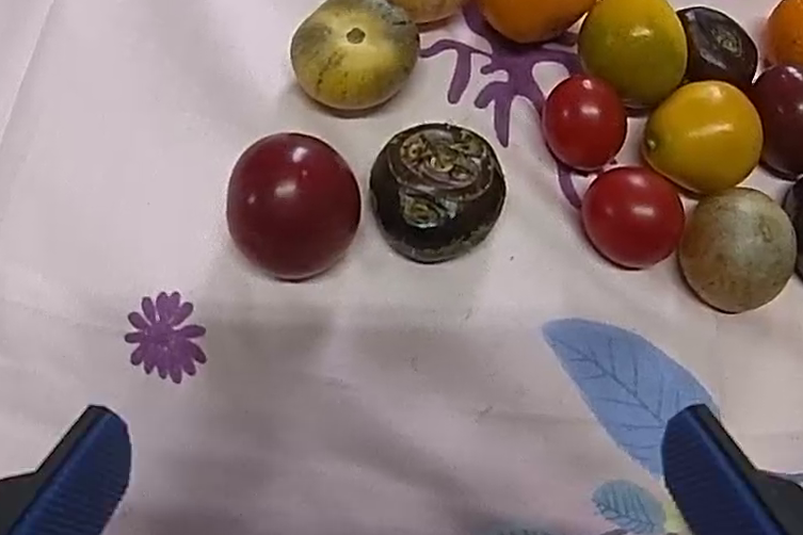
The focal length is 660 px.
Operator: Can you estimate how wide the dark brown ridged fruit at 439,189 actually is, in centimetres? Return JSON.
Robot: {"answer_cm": 4.0}
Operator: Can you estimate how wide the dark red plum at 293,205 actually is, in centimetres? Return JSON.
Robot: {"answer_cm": 3.7}
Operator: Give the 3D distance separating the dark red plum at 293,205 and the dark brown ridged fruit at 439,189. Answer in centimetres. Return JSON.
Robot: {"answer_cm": 4.3}
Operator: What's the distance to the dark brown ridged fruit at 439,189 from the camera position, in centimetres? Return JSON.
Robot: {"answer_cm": 18.8}
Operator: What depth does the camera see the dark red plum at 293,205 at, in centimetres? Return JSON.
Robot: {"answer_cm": 17.1}
